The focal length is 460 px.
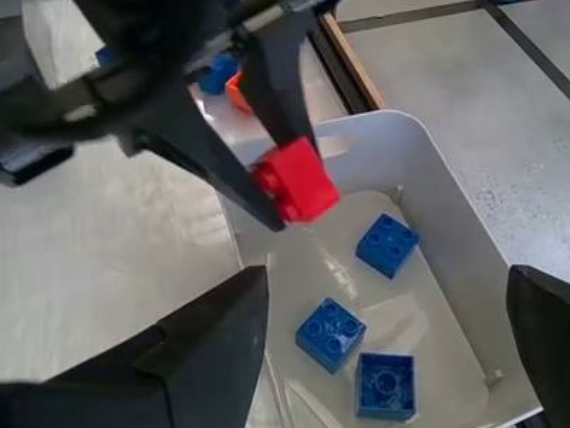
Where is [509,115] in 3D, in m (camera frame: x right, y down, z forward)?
(0.777, -0.340, 1.516)

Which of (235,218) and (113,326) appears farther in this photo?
(235,218)

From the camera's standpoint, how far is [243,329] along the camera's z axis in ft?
0.292

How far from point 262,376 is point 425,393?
0.331 ft

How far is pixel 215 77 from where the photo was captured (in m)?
0.413

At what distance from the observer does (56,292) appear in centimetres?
32.5

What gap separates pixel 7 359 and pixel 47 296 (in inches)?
1.67

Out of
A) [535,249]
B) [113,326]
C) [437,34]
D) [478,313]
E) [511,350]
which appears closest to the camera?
[511,350]

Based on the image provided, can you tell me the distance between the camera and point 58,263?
33.7 centimetres

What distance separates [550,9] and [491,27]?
33.5 centimetres

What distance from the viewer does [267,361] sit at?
289 mm

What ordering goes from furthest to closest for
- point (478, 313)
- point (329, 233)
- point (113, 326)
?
point (329, 233) → point (113, 326) → point (478, 313)

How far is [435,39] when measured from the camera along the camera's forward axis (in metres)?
1.747

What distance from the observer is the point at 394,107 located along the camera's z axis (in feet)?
5.110

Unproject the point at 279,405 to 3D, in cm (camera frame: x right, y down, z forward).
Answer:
(-0.3, 11.4, 27.6)

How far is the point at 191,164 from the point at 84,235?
0.180 meters

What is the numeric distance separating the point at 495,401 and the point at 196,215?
0.780 ft

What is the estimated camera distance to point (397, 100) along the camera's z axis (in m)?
1.570

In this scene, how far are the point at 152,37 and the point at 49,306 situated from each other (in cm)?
21.4

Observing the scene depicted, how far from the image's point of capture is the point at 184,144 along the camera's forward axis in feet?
0.614

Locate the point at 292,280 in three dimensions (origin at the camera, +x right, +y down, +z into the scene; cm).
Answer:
(0.6, 4.6, 31.9)

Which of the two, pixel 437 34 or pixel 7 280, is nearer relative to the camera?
pixel 7 280

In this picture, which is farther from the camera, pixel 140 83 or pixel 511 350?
pixel 511 350
